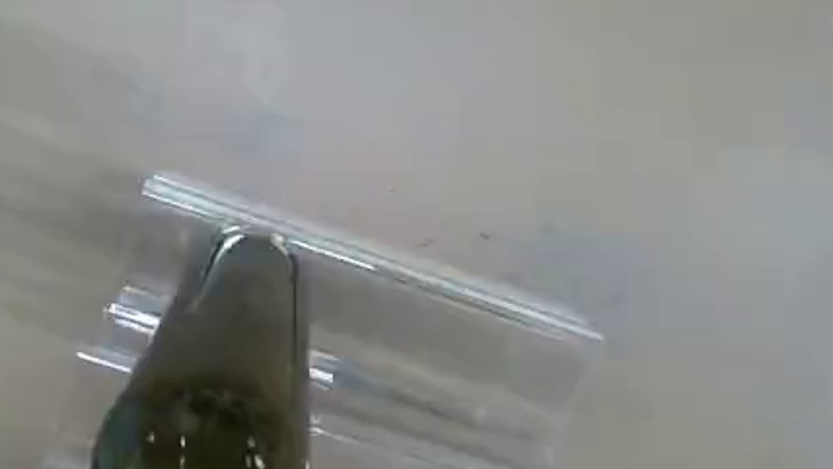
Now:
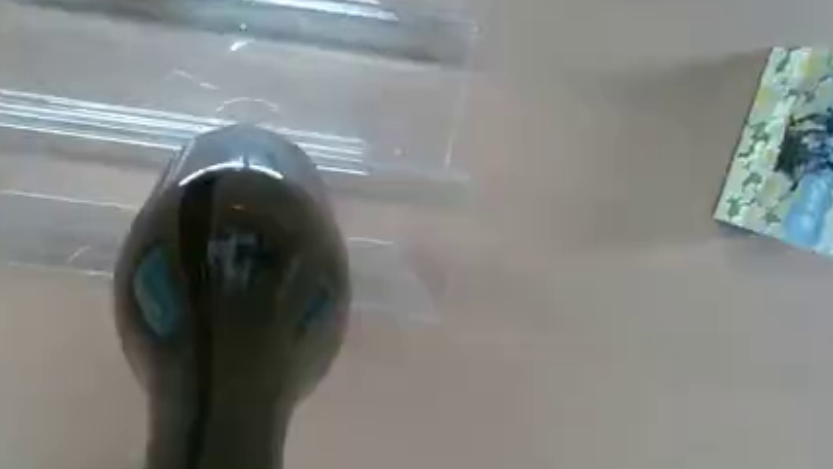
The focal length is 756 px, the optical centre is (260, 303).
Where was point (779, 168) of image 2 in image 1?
out of view
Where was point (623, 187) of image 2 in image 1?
out of view
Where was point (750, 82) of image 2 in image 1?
out of view
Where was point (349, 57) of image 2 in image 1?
[434, 452]
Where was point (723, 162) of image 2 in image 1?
out of view
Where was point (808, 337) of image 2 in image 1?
out of view
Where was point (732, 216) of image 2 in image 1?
out of view
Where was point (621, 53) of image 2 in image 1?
out of view
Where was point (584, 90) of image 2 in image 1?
out of view
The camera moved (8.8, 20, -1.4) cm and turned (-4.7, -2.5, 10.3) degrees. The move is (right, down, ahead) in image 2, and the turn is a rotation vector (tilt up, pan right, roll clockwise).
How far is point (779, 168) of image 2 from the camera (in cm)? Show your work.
Match in image 1: out of view, so can't triangulate
Depth by eye ≈ 49.0 cm
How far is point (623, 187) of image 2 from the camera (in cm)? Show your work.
Match in image 1: out of view, so can't triangulate
Depth by eye ≈ 53.6 cm
